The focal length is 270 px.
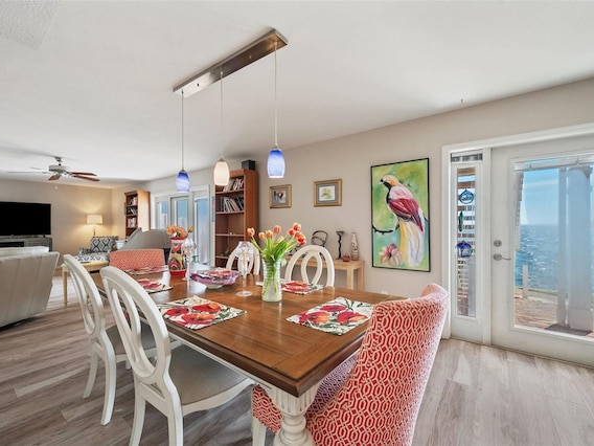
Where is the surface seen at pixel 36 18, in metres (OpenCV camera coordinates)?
(-1.36, -1.06, 1.33)

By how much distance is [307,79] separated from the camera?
205 cm

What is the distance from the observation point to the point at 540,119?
2.35 m

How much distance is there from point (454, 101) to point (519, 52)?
0.69 meters

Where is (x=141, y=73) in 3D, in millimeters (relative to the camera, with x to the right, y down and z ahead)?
(-1138, -1086, 1902)

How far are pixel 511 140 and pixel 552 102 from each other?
0.37 meters

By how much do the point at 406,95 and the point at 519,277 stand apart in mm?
1942

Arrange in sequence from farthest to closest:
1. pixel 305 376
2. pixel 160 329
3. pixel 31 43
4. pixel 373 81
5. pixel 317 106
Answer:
1. pixel 317 106
2. pixel 373 81
3. pixel 31 43
4. pixel 160 329
5. pixel 305 376

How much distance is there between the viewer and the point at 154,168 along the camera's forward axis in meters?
5.03

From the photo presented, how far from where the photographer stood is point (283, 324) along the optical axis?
1.19 metres

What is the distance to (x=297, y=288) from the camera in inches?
71.2

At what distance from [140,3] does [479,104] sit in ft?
9.12

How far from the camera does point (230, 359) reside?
3.03 ft

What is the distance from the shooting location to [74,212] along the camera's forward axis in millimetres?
6886

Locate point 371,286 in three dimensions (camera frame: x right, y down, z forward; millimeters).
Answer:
(863, 741, 3196)

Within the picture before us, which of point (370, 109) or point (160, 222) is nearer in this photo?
point (370, 109)

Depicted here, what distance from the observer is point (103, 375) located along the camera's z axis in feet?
6.82

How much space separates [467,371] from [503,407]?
415mm

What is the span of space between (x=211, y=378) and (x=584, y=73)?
126 inches

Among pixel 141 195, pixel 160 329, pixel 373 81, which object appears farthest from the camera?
pixel 141 195

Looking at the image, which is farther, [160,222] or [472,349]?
[160,222]

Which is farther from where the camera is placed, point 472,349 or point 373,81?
point 472,349

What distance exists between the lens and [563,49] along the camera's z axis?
1.78 meters
